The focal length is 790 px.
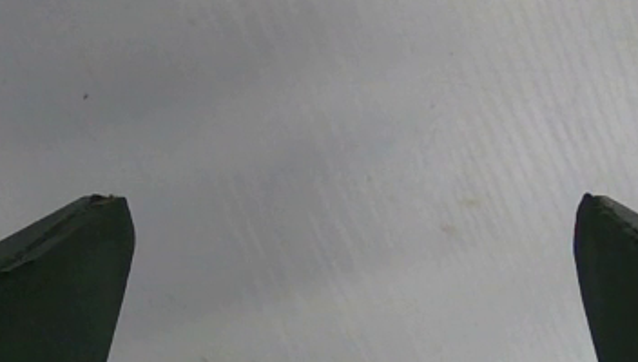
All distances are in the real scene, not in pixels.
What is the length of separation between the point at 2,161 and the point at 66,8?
5.4 cm

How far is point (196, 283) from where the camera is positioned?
262 mm

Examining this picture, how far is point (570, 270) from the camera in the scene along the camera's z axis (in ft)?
0.845

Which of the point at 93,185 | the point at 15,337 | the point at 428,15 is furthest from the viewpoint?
the point at 93,185

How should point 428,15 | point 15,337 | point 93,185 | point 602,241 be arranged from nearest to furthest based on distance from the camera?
point 15,337
point 602,241
point 428,15
point 93,185

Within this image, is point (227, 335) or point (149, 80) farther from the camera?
point (227, 335)

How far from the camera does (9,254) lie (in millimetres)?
113

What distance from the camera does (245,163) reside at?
24.7cm

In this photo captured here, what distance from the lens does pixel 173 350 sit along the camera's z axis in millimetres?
271

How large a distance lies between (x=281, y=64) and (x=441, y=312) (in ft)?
0.322

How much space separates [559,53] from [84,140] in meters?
0.147

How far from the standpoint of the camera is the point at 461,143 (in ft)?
0.797

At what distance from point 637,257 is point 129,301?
0.187 metres

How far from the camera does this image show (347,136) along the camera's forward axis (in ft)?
0.797

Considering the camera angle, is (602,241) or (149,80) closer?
(602,241)

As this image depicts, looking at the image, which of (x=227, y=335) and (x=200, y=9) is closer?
(x=200, y=9)

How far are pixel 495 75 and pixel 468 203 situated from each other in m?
0.042

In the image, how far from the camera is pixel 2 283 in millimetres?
101

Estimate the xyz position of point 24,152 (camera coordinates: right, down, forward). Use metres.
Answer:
(-0.091, -0.009, 0.247)

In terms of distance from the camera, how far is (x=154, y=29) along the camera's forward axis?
0.232 m

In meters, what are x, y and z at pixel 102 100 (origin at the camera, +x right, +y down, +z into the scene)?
(-0.065, -0.025, 0.241)

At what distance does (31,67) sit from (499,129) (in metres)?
0.143

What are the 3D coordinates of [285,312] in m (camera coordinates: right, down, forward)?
(-0.011, 0.043, 0.265)
